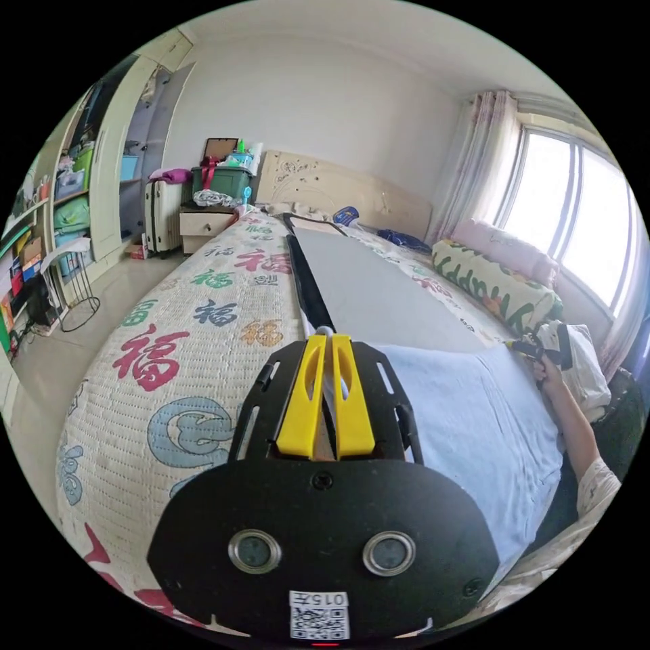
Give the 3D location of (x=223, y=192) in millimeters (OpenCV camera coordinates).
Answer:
(-934, -1241, 1274)

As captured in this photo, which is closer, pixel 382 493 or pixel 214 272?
pixel 382 493

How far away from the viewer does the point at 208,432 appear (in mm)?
169

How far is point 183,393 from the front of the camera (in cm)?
19.3

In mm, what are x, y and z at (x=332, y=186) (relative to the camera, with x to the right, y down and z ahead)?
(43, -1582, 1722)

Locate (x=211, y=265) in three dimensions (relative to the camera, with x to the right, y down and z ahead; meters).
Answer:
(-0.355, -0.202, 0.494)

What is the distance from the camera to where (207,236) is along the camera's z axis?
1.290 m

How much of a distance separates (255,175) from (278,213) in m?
0.696

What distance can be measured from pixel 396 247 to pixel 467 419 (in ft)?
5.536

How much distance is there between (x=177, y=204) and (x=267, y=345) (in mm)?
2073

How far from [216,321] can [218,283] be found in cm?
15.9

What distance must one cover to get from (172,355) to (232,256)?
46.0 centimetres

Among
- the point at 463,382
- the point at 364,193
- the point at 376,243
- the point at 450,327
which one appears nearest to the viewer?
the point at 463,382

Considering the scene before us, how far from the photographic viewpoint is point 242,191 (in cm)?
123.0

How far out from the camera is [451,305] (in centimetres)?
69.0

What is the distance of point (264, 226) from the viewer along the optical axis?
3.463ft

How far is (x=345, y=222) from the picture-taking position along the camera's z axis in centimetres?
185.2

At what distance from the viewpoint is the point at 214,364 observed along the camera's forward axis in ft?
0.794

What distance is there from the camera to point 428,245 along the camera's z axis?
2123 mm

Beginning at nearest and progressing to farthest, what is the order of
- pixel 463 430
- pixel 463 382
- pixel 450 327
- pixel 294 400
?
pixel 294 400
pixel 463 430
pixel 463 382
pixel 450 327

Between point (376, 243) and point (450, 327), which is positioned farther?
point (376, 243)

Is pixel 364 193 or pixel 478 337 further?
pixel 364 193

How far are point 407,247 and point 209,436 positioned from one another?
84.82 inches
